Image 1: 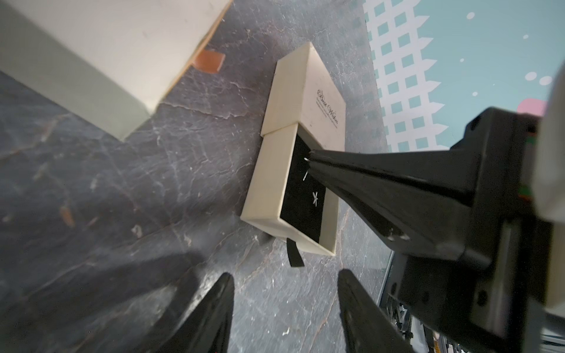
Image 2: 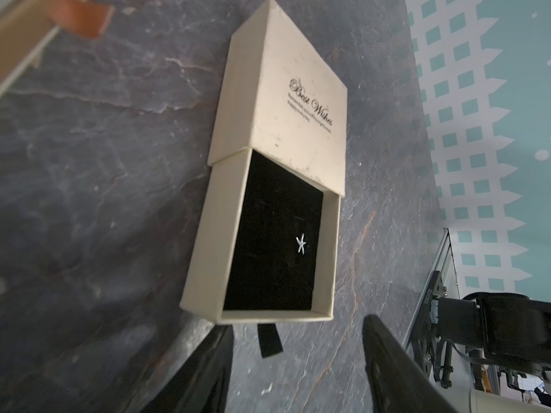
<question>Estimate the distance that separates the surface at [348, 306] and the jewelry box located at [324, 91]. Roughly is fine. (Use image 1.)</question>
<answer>0.15 meters</answer>
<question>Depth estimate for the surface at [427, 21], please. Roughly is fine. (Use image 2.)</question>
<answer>0.52 meters</answer>
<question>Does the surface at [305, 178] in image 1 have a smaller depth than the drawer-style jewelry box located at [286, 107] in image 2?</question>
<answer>no</answer>
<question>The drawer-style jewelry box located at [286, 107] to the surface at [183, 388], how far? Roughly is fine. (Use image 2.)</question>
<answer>0.11 meters</answer>
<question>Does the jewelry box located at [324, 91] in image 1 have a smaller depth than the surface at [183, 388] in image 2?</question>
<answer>no</answer>
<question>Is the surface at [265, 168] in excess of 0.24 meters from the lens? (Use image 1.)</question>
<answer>no</answer>
